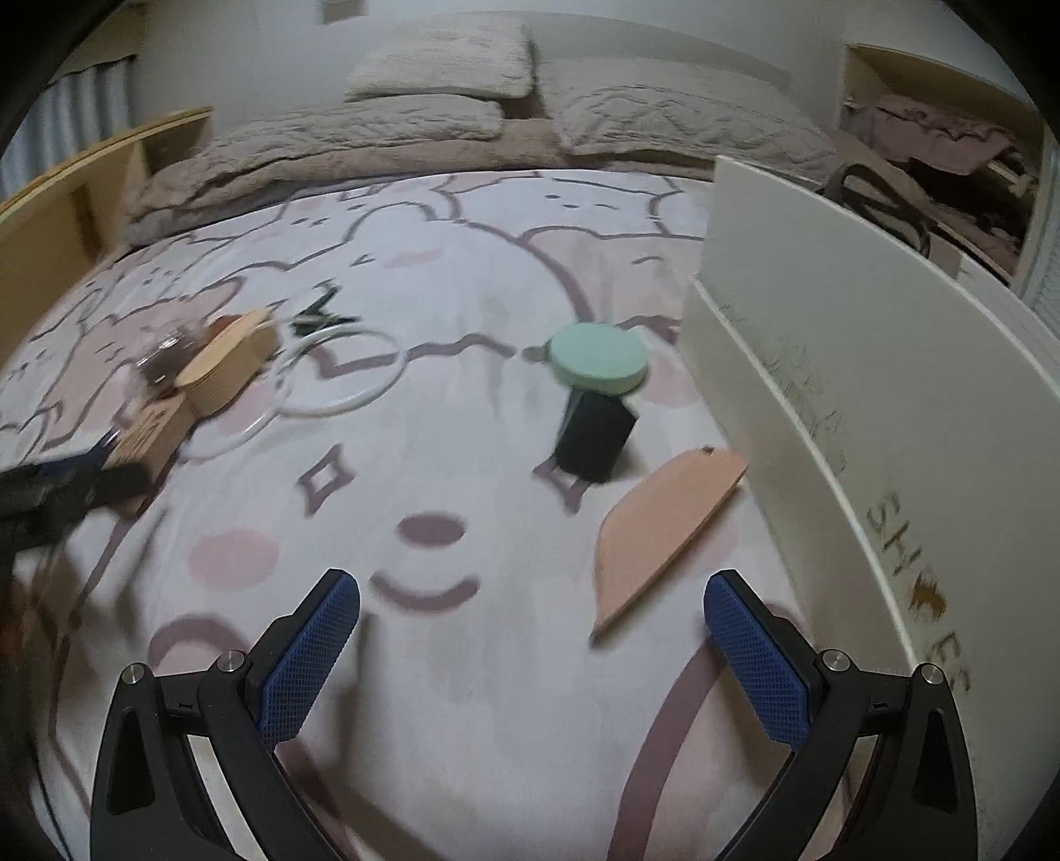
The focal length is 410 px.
<question>Give me the depth of the black block. Measure in centimeters.</question>
<answer>Approx. 15.1 centimeters.</answer>
<question>What depth does the camera see the mint lid at (centimeters)?</question>
<answer>Approx. 19.3 centimeters.</answer>
<question>Do you know how wide the black block is (centimeters)?</question>
<answer>Approx. 2.5 centimeters.</answer>
<question>what depth is the flat wooden wedge at
Measure in centimeters.</question>
<answer>Approx. 12.6 centimeters.</answer>
